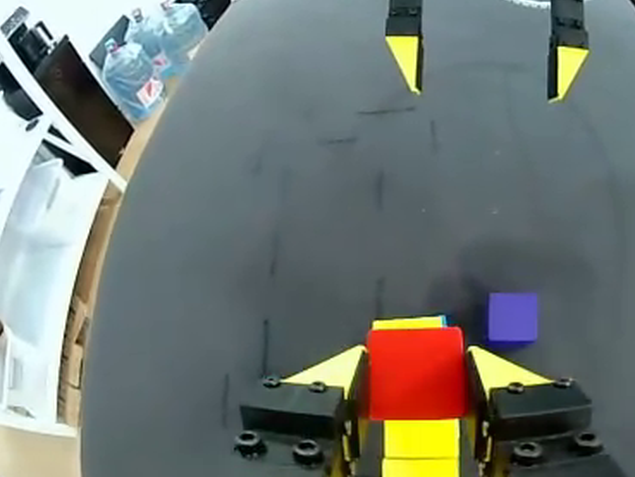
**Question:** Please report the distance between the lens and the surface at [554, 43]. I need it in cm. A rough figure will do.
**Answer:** About 16 centimeters from the camera.

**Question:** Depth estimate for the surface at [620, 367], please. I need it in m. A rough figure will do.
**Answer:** That's 0.17 meters.

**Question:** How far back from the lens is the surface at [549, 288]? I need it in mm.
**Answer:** It's roughly 212 millimeters from the lens.

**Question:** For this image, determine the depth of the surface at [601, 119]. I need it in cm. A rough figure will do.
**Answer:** Roughly 25 centimeters from the viewpoint.

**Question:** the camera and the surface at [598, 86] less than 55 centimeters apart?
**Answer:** yes

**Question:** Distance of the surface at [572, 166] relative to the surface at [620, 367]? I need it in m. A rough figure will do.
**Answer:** Close to 0.17 meters.

